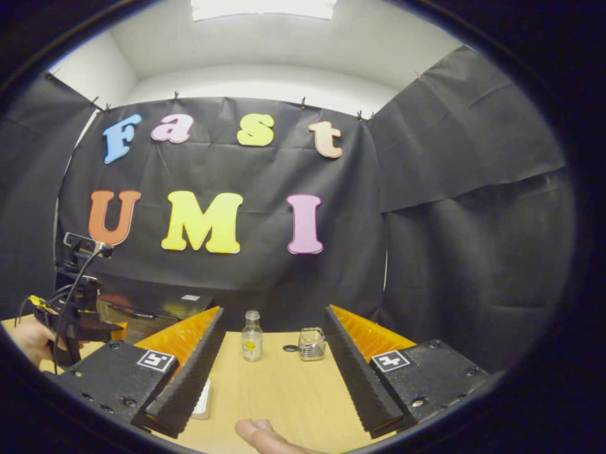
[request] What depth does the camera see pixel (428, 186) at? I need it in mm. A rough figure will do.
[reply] 732 mm.
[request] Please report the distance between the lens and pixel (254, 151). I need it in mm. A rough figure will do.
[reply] 934 mm.
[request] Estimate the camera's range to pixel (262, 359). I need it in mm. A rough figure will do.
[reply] 508 mm.
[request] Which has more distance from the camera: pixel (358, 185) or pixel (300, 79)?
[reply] Pixel (300, 79).
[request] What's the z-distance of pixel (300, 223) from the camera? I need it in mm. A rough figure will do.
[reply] 924 mm.
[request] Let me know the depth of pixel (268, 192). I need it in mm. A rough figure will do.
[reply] 913 mm.
